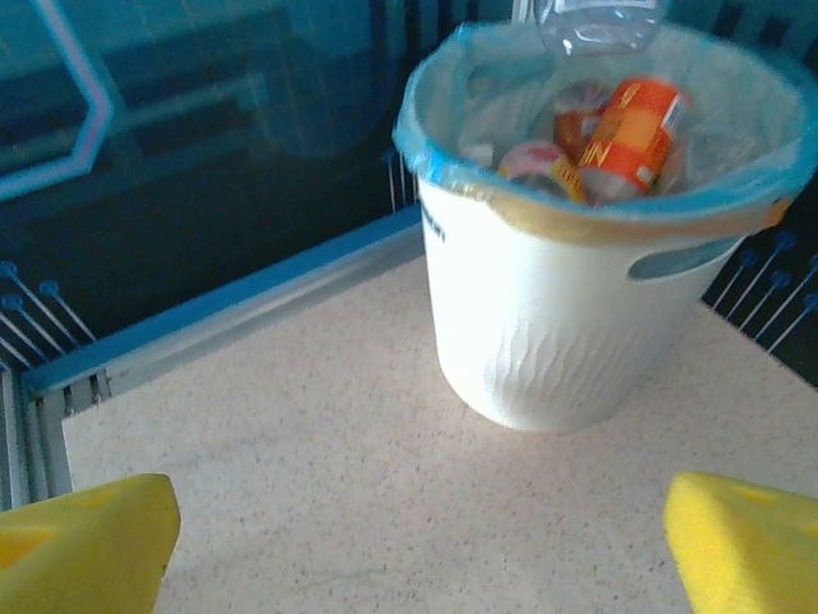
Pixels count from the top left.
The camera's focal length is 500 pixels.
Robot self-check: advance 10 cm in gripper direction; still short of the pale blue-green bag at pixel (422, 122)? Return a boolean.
true

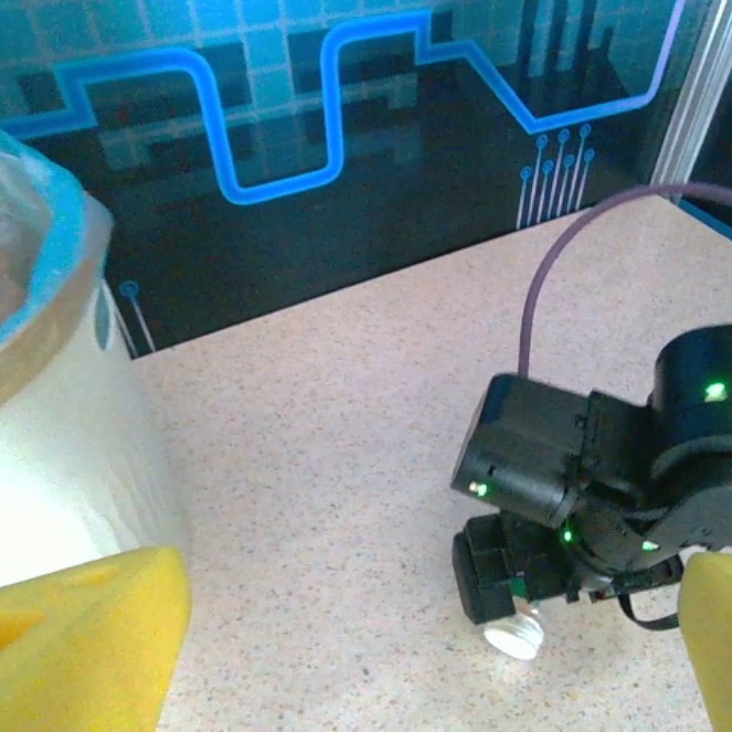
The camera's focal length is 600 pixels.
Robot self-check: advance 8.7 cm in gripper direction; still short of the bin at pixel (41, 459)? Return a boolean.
true

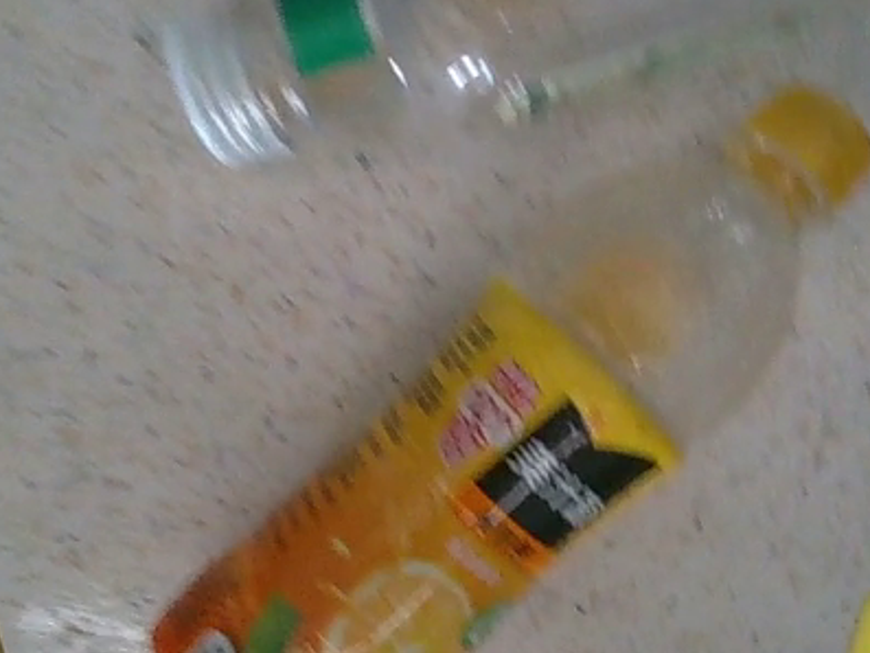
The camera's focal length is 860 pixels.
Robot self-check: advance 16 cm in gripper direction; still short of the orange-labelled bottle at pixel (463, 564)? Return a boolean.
false

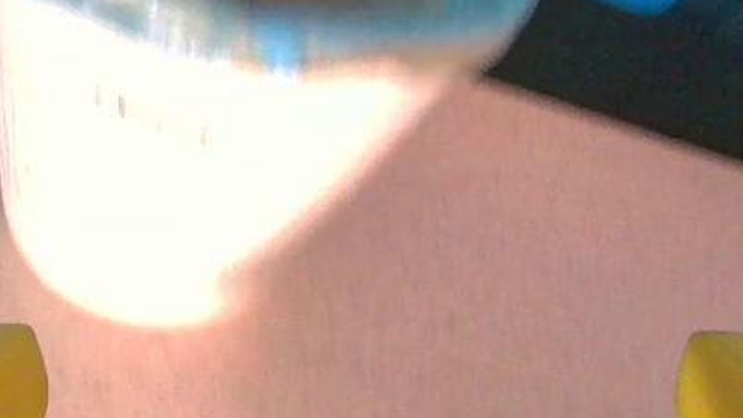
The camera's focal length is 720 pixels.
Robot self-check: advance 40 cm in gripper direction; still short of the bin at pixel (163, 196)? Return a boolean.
false

